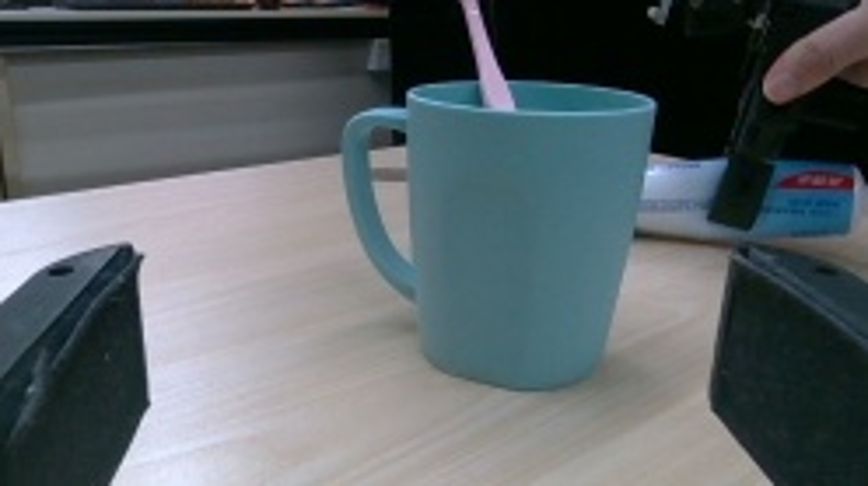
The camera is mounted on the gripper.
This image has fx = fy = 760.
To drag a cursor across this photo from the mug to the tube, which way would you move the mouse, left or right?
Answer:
right
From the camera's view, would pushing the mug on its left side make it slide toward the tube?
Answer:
yes
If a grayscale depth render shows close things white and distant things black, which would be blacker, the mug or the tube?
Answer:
the tube
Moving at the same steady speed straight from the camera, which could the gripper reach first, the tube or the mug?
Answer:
the mug
